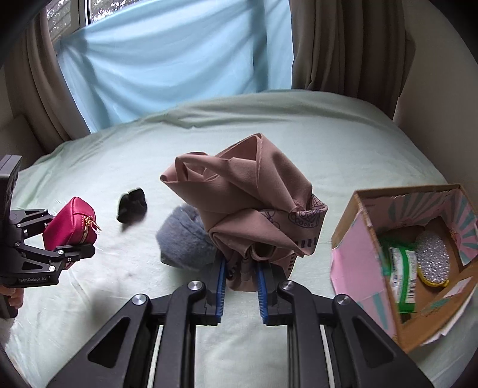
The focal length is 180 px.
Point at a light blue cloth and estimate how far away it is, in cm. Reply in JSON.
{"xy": [133, 80], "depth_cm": 66.2}
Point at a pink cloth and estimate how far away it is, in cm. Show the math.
Pixel: (257, 206)
Endpoints: (208, 232), (301, 173)
Size in the image = sqrt((301 - 208)**2 + (232 - 173)**2) = 110 px
Physical size ~ 6.1 cm
Depth = focal length * physical size / size in the image = 180 * 6.1 / 110 = 10.0 cm
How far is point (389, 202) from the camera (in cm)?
17.0
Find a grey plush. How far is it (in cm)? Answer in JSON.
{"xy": [186, 245], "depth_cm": 18.9}
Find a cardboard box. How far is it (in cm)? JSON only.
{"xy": [361, 263], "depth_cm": 14.4}
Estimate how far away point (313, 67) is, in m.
0.503
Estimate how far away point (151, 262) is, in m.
0.241
